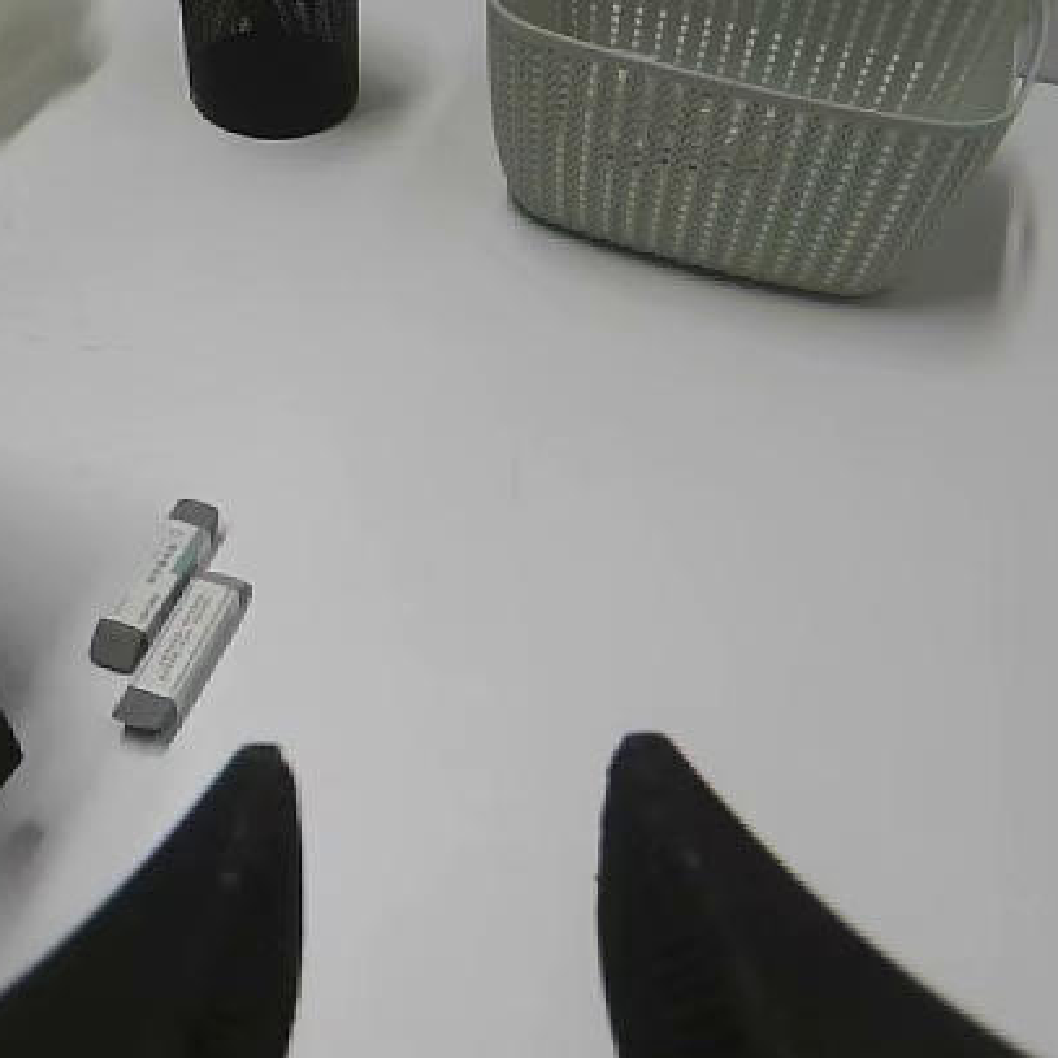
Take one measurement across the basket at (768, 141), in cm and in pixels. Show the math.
Physical span ≈ 17.7 cm
Edge pixels: (500, 148), (996, 148)
Span in pixels = 996 − 500 = 496 px
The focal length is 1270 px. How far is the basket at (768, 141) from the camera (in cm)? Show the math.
Distance = focal length × physical span / span in pixels = 1270 × 17.7 / 496 = 45.3 cm
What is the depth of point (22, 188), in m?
0.512
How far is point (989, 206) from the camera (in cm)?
53.4
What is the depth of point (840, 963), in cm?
8.2
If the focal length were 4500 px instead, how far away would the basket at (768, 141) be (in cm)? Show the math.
Distance = focal length × physical span / span in pixels = 4500 × 17.7 / 496 = 160.6 cm
